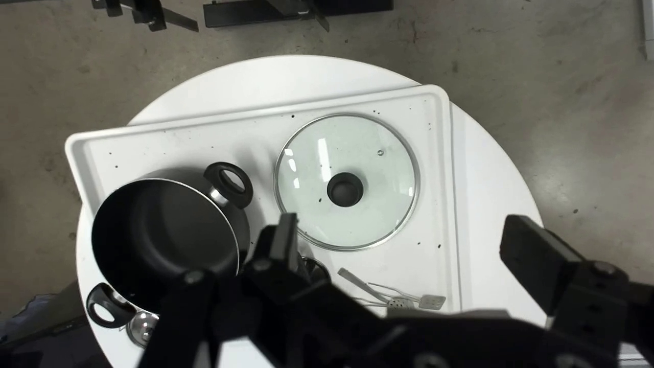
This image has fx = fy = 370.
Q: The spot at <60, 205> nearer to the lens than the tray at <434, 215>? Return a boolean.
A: false
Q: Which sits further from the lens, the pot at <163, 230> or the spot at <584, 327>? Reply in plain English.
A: Of the spot at <584, 327> and the pot at <163, 230>, the camera is farther from the pot at <163, 230>.
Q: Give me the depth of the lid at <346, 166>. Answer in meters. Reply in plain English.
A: The distance between the lens and the lid at <346, 166> is 0.635 meters.
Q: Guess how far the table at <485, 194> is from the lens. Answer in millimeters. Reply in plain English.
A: Seen from the camera, the table at <485, 194> lies at a depth of 619 millimeters.
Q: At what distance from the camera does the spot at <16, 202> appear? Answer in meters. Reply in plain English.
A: Looking through the camera, the spot at <16, 202> is about 1.530 meters away.
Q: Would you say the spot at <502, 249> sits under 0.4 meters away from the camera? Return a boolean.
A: true
